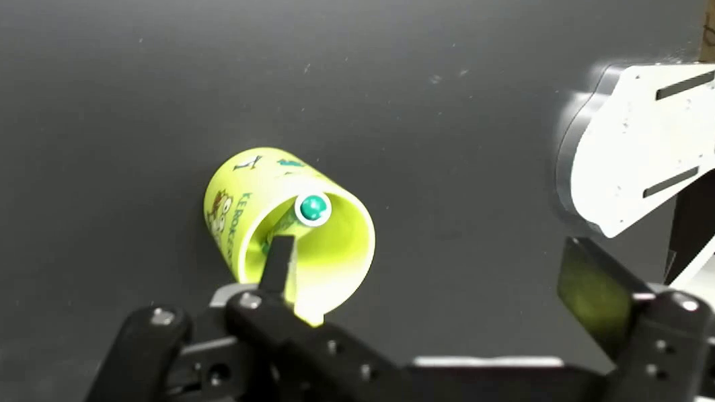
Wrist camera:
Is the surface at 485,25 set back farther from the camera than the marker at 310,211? Yes.
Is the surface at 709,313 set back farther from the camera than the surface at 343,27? No.
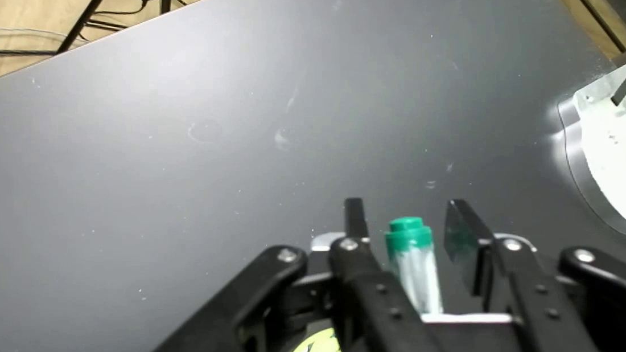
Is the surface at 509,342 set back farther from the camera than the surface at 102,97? No.
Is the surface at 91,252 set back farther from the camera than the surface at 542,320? Yes.
